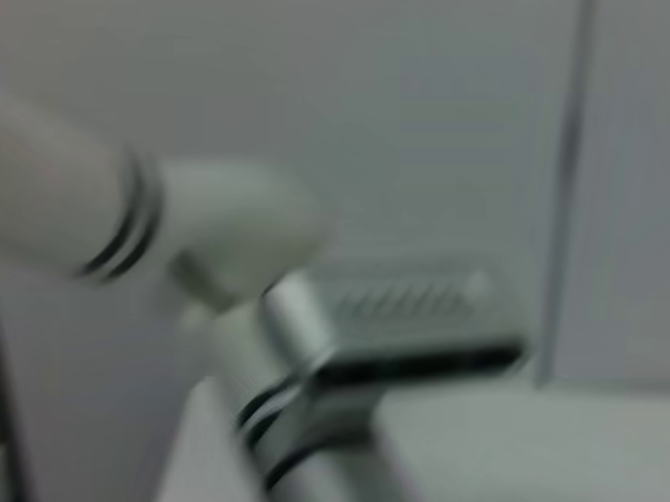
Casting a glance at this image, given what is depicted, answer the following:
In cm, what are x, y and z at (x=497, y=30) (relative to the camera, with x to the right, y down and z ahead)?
(9.5, -12.8, 62.6)

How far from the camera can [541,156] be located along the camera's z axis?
2.156ft

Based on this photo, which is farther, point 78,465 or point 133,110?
point 78,465

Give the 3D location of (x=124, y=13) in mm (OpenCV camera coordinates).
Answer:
(-118, -134, 624)

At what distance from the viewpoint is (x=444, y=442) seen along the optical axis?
0.683 metres

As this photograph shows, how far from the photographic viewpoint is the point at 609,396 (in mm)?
730

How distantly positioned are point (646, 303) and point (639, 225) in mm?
59

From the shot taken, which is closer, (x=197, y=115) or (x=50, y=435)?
(x=197, y=115)

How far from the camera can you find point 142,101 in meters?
0.645

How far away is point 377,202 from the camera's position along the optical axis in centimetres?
66.9

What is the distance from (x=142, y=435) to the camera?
2.527 feet

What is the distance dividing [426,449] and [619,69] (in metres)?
0.264

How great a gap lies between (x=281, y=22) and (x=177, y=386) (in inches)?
10.52

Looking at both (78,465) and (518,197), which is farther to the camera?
(78,465)

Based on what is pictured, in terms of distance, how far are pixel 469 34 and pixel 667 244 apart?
191 millimetres

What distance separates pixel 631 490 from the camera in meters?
0.642

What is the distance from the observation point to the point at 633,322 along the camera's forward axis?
711 mm

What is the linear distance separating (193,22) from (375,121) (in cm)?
11.9

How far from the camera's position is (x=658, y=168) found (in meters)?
0.661

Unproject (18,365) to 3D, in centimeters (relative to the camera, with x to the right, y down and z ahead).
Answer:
(-21.2, 7.7, 73.9)

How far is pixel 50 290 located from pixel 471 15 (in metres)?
0.319
